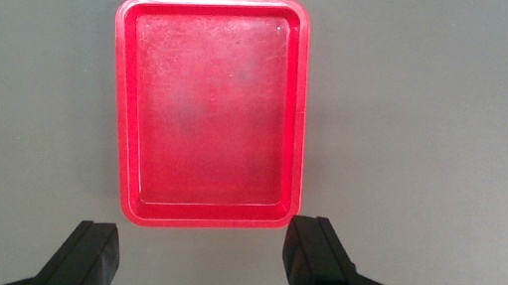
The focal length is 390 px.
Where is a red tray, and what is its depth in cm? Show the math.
Pixel: (212, 69)
Edges: (118, 111), (304, 111)
Span in the image = 304 - 118 = 186 px
Physical span ≈ 26.3 cm
Distance = focal length × physical span / span in the image = 390 × 26.3 / 186 = 55.1 cm
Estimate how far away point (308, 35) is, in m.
0.527
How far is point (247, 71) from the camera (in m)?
0.561
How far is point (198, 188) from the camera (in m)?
0.590
